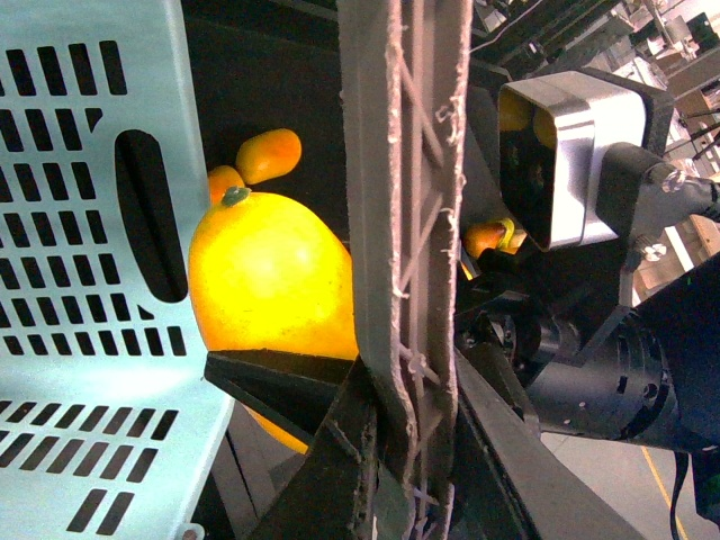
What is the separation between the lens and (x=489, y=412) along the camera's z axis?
0.243ft

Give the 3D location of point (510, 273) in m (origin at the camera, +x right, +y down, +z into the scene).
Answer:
(0.058, -0.001, 0.173)

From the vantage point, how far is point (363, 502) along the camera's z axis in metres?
0.06

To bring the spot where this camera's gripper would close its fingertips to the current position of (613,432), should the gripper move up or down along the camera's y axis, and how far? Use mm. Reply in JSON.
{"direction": "down", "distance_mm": 42}

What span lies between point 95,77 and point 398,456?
0.759 ft

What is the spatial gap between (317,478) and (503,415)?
0.105 feet

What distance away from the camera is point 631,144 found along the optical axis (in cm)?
11.1

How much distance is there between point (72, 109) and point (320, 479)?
237 mm

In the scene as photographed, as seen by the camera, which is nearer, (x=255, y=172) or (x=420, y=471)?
(x=420, y=471)

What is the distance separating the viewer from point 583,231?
4.86 inches

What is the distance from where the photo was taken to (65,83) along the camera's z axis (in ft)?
0.71

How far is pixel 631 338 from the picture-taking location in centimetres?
17.5

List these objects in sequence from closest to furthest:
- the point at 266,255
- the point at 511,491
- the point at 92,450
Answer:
the point at 511,491 < the point at 266,255 < the point at 92,450

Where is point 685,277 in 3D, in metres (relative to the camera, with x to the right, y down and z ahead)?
(0.142, 0.000, 0.193)

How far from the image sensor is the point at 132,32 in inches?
8.07

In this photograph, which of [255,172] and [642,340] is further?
[255,172]

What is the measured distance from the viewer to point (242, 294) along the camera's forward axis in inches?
4.81

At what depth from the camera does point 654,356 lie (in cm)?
17.7

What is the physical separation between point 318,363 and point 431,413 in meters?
0.04

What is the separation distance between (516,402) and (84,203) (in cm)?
24.1

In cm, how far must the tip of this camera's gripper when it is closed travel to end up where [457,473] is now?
2.9

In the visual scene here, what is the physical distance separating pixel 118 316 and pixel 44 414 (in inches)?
2.87

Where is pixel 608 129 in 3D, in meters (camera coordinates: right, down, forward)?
(0.062, -0.036, 0.111)

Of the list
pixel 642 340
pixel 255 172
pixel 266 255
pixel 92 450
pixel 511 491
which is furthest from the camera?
pixel 255 172

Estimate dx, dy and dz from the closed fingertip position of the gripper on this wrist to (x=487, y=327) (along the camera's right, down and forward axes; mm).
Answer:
(35, -4, 53)

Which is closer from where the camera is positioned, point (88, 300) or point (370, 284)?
point (370, 284)

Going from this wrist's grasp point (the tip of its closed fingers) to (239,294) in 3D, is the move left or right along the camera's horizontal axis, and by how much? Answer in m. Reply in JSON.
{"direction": "left", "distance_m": 0.042}
